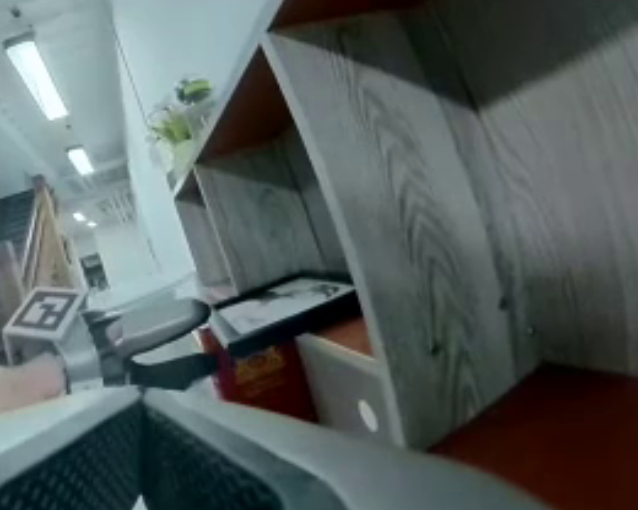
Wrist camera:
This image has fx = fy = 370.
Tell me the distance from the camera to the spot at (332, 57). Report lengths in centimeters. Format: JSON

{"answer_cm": 21.0}

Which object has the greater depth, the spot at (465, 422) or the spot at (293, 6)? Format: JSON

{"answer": "spot at (465, 422)"}

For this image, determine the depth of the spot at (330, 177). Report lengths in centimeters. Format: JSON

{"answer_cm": 20.5}

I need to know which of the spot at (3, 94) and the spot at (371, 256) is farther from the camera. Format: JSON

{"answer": "spot at (3, 94)"}

